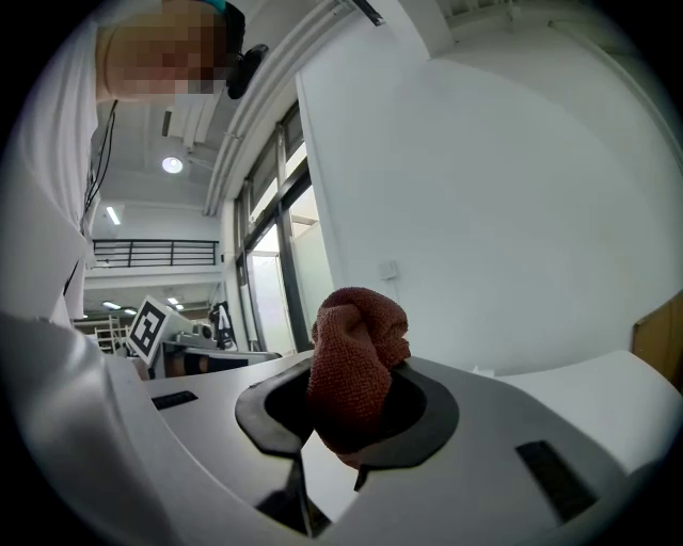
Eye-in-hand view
**Question:** Tell me how far into the scene pixel (339, 122) sits, measured from the camera. Report lengths in meters. Leave out the unit.
**Answer:** 0.94

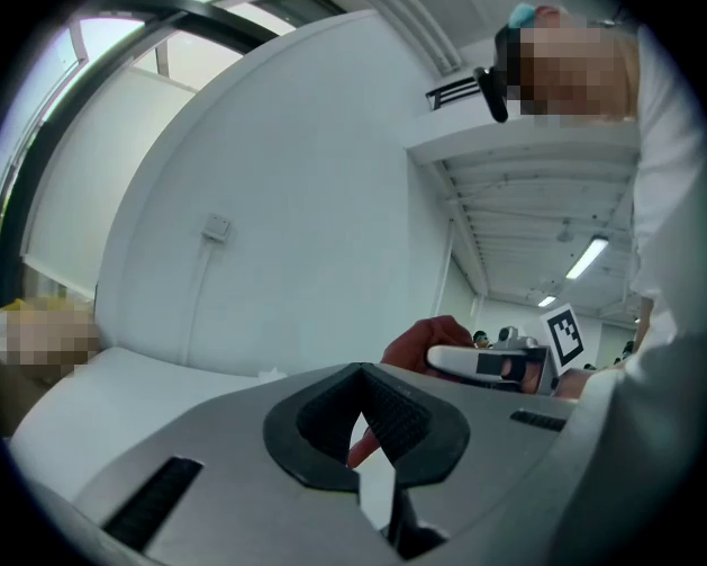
**Question:** Tell me how far into the scene pixel (391, 340) sits, measured from the camera. Report lengths in meters. Leave out the unit.
**Answer:** 1.29

